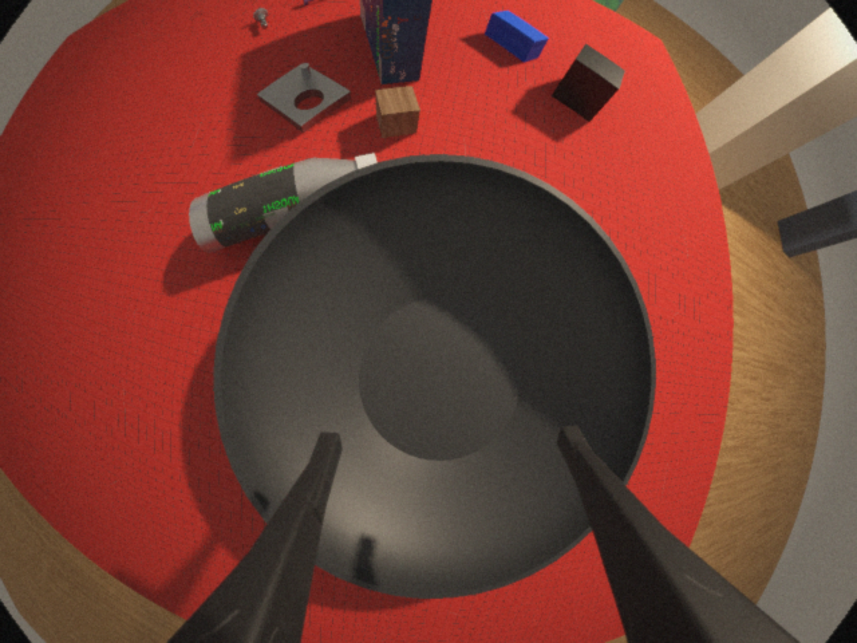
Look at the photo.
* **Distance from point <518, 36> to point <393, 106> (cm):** 19.2cm
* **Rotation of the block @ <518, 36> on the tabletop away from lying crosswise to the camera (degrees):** 49 degrees
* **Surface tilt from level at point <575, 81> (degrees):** 90 degrees
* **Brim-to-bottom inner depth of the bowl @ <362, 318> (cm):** 6.5cm
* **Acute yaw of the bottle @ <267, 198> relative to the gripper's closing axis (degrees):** 15 degrees
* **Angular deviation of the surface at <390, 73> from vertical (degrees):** 0 degrees
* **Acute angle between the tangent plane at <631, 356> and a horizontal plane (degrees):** 66 degrees
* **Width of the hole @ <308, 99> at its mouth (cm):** 2.8cm
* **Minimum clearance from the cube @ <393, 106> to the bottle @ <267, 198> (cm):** 3.6cm
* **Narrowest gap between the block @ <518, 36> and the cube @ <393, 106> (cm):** 16.2cm
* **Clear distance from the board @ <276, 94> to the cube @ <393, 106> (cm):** 3.1cm
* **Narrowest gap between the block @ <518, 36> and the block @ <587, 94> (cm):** 3.8cm
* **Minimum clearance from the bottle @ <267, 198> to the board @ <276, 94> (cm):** 5.3cm
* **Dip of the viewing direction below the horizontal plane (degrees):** 81 degrees
